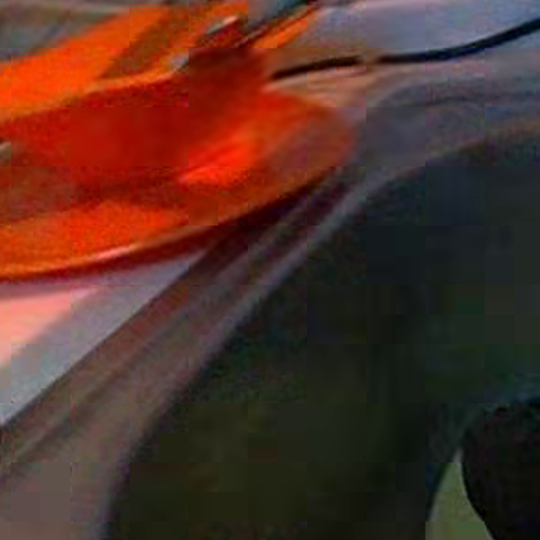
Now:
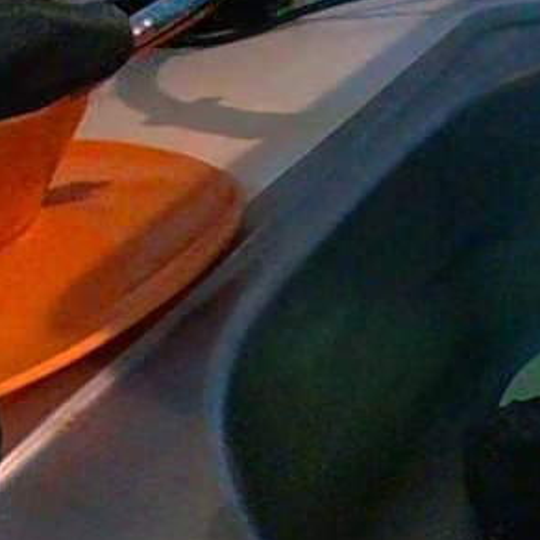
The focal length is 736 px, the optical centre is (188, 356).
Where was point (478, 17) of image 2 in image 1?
[399, 95]
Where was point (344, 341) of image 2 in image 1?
[269, 428]
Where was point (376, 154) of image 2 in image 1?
[299, 234]
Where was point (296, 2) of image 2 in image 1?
hidden
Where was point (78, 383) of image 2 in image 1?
out of view
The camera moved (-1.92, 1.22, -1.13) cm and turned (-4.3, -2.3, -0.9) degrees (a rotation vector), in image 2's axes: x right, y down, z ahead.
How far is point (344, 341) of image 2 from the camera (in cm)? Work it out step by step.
In image 1: (269, 428)
Lens distortion: small
With the camera's turn undone = (269, 428) rotated by (4.3, 2.3, 0.9) degrees = (298, 374)
Parallax in x = 298 - 344 = -46 px
Pixels from centre = 298 - 188 = 110 px
Depth = (focal length · move right - pixels from centre · move ahead) / parallax = (736 · (-1.92) - 110 · (-1.13)) / (-46) = (-1413.12 - (-124.3)) / (-46) = -1288.82 / (-46) = 28.0 cm
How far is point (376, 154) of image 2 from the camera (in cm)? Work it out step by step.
In image 1: (299, 234)
Lens distortion: small
With the camera's turn undone = (299, 234) rotated by (4.3, 2.3, 0.9) degrees = (334, 177)
Parallax in x = 334 - 376 = -42 px
Pixels from centre = 334 - 188 = 146 px
Depth = (focal length · move right - pixels from centre · move ahead) / parallax = (736 · (-1.92) - 146 · (-1.13)) / (-42) = (-1413.12 - (-164.98)) / (-42) = -1248.14 / (-42) = 29.7 cm
